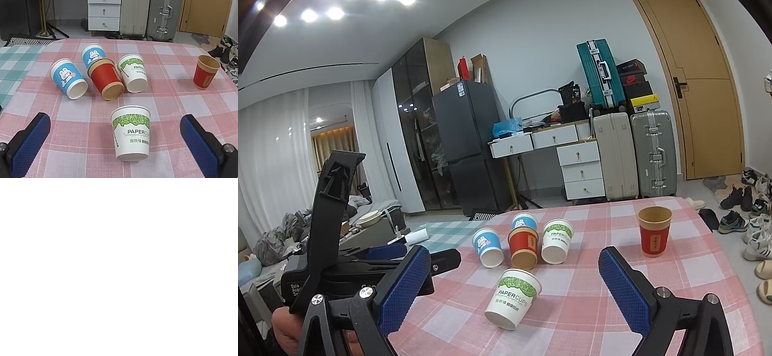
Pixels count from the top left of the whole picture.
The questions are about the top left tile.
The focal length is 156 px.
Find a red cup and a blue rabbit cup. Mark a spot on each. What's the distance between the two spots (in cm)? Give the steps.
Red cup: at (105, 79), depth ~ 37.9 cm
Blue rabbit cup: at (68, 78), depth ~ 37.2 cm
Offset in the image plane ~ 9.2 cm
Depth offset = 37.9 - 37.2 = 0.7 cm
Straight-line distance = sqrt(offset in the image plane**2 + depth offset**2) = sqrt(9.2**2 + 0.7**2) = 9.2 cm
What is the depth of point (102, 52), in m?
0.471
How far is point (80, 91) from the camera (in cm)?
38.7
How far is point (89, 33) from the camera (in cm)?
214.6
